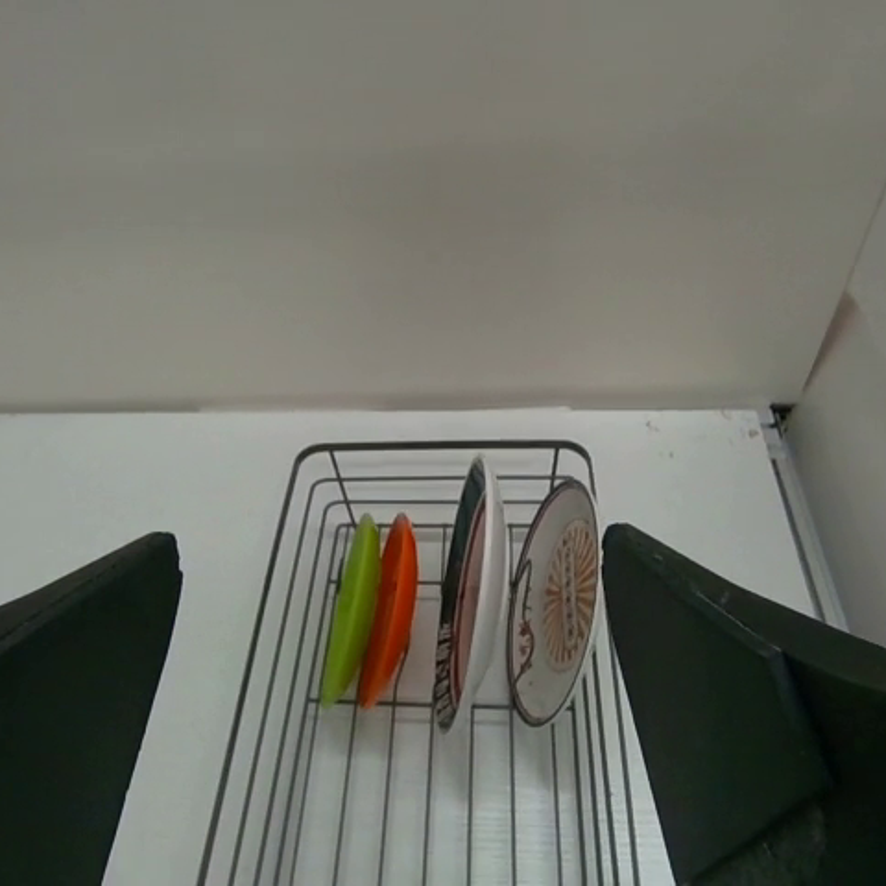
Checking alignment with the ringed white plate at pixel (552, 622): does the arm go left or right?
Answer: Right, that's it.
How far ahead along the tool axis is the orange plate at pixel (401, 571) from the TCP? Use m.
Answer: 0.18 m more.
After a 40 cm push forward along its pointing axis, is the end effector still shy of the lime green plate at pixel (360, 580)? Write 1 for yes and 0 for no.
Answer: 0
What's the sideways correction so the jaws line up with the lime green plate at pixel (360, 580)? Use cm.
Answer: Best guess: 3 cm left.
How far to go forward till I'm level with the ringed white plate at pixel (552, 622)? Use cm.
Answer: About 17 cm along the axis.
